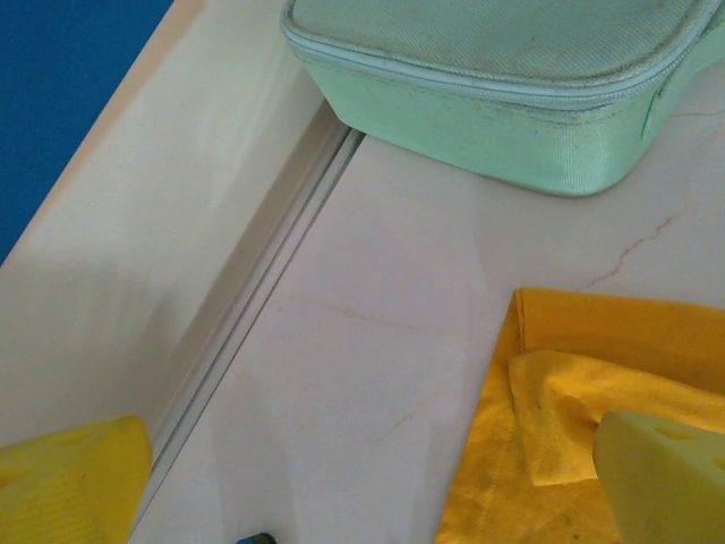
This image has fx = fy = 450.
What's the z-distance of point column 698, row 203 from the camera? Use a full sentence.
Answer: The camera is separated from point column 698, row 203 by 9.2 in.
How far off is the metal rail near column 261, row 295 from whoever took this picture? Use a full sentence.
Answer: From the lens, the metal rail near column 261, row 295 is about 12.8 in away.
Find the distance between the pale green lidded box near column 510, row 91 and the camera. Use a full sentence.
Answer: From the lens, the pale green lidded box near column 510, row 91 is about 7.8 in away.
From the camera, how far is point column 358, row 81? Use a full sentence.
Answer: The camera is separated from point column 358, row 81 by 10.3 in.
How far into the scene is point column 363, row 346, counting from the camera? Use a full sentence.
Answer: Point column 363, row 346 lies at roughly 11.0 in from the camera.
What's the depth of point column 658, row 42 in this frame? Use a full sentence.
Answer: The camera sees point column 658, row 42 at a depth of 6.9 in.
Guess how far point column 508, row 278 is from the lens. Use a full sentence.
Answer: The distance from the camera to point column 508, row 278 is 10.2 in.
